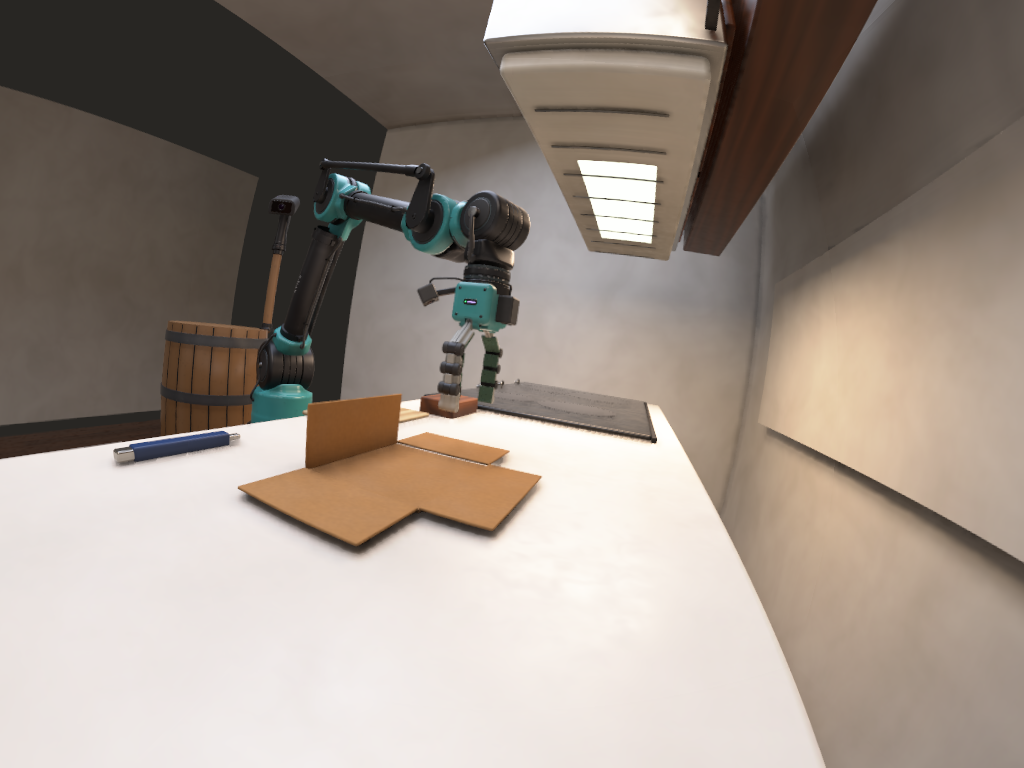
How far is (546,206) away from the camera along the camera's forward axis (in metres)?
2.507

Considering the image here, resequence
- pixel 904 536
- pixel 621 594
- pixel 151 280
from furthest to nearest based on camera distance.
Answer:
pixel 151 280 → pixel 904 536 → pixel 621 594

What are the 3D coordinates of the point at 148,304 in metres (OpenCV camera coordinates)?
(-3.609, -0.789, 2.959)

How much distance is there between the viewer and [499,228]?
50.5 cm

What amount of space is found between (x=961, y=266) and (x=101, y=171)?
510.0cm

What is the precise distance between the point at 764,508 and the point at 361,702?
188.2cm

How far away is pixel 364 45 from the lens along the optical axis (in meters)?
1.739

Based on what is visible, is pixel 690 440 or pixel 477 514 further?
pixel 690 440

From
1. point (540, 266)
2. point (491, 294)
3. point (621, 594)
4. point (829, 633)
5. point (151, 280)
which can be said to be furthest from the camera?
point (151, 280)

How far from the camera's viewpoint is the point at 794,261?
155.1cm

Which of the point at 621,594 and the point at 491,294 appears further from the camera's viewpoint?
the point at 491,294

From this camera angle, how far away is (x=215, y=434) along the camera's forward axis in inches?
15.74

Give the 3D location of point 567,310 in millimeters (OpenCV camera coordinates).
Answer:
(339, -449, 2498)

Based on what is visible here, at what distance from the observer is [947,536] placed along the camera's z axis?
0.433m

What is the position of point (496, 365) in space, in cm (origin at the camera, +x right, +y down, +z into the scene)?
(-2.3, -2.7, 61.2)

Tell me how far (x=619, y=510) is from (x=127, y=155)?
472.1cm

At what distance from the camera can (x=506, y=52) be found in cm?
60.8

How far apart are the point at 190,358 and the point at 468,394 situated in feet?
2.754

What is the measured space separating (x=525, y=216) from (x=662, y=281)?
2024mm

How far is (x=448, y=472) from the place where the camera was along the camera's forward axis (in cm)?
46.8

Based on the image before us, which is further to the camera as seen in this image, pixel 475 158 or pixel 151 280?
pixel 151 280

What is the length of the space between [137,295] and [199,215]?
1.101 m

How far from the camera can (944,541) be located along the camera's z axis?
43.7 cm
